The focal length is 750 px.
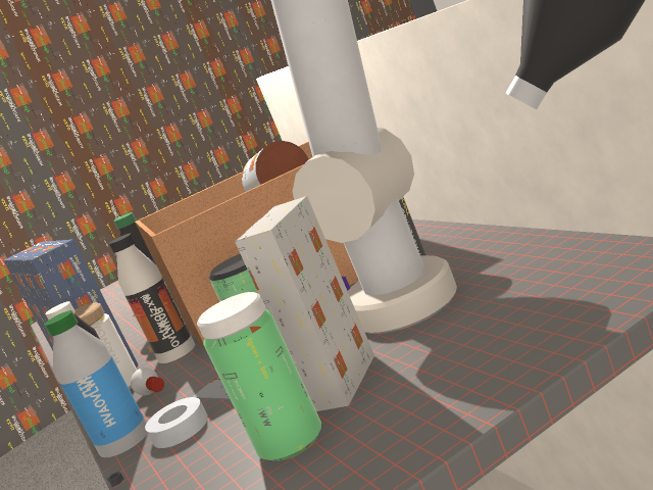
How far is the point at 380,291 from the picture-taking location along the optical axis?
80.9 cm

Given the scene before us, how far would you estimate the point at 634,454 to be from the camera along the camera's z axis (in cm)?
117.5

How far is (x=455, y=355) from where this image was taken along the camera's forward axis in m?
0.689

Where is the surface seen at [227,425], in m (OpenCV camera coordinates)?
(-0.098, 0.178, 0.743)

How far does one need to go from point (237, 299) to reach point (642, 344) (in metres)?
0.338

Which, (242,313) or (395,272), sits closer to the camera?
(242,313)

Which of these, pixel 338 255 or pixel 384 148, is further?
pixel 338 255

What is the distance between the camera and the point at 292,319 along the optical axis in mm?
662

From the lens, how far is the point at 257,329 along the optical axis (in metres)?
0.606

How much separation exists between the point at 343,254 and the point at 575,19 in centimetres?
48.1

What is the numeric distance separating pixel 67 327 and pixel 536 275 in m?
0.484

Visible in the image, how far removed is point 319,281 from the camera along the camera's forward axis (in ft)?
2.266

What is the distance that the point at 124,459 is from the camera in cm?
76.2

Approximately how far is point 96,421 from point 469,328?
390 mm

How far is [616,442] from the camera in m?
1.199

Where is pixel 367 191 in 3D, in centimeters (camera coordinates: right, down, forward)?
(4.1, -5.3, 74.3)

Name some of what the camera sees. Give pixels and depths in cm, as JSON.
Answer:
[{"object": "jar", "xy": [259, 377], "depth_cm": 60.9}, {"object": "bottle", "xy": [95, 387], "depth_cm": 76.2}, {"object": "box", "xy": [307, 301], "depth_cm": 66.0}]

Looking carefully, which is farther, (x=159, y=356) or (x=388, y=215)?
(x=159, y=356)
